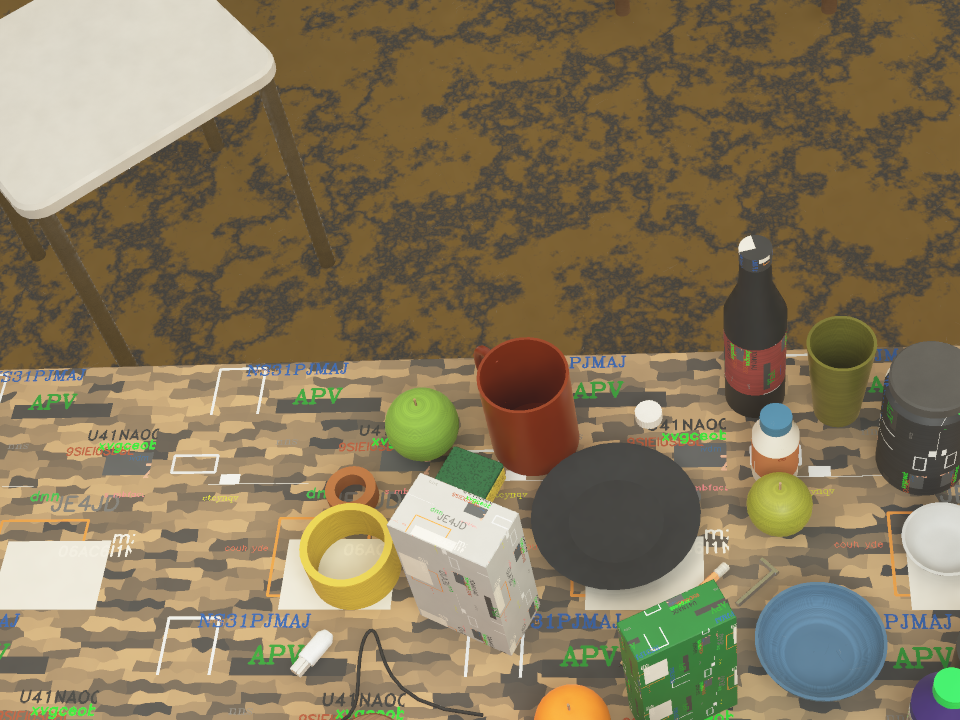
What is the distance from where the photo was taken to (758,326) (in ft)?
4.707

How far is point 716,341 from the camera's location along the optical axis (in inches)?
95.77

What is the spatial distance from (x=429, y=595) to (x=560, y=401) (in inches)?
8.74

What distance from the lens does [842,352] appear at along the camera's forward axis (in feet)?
4.952

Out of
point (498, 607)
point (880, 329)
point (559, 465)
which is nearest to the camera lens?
point (498, 607)

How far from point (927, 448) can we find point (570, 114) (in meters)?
1.487

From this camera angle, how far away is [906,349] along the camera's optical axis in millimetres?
1398

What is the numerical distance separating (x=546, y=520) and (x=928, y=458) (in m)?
0.364

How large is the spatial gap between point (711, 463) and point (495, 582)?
0.306m

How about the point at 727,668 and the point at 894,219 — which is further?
the point at 894,219

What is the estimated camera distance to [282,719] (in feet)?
4.694

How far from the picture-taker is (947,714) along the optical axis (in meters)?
1.235

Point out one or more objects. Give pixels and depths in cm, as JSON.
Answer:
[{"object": "plug", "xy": [312, 652], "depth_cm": 145.3}, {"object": "bottle", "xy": [775, 442], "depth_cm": 144.2}]

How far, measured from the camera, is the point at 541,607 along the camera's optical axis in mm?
1461

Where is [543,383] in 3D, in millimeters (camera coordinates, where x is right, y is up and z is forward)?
(64, -24, 1563)

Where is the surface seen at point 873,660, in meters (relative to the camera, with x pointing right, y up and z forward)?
(0.349, -0.266, 1.364)

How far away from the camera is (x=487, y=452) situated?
157.2 cm
